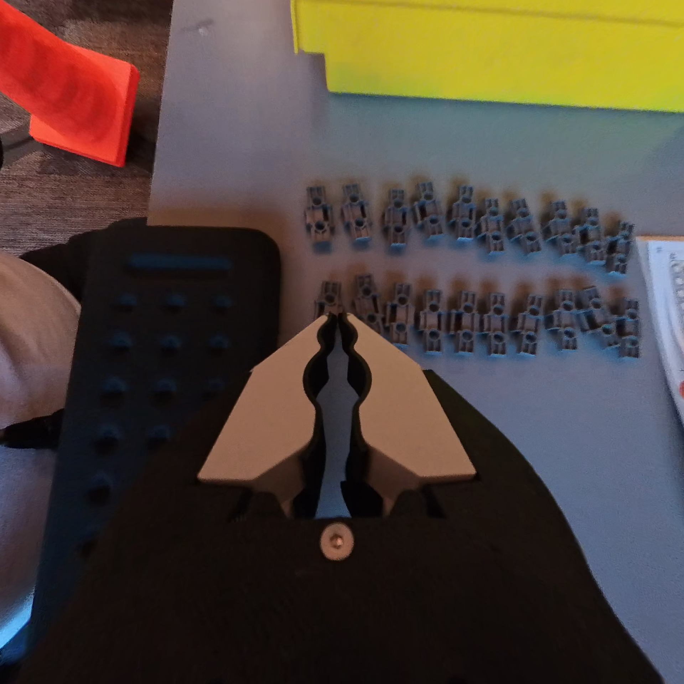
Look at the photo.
Query: Which of the two, the yellow bin near <481, 55> or the black plate near <174, 333>, is further from the camera?
Result: the yellow bin
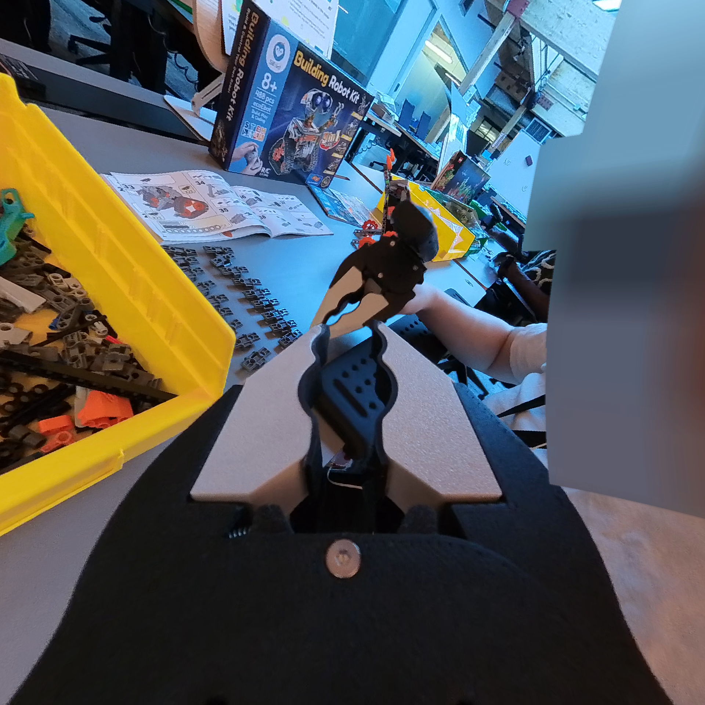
Query: Which of the two, the grey table near <305, 267> or the yellow bin near <152, 290>, is further from the camera?
Result: the grey table
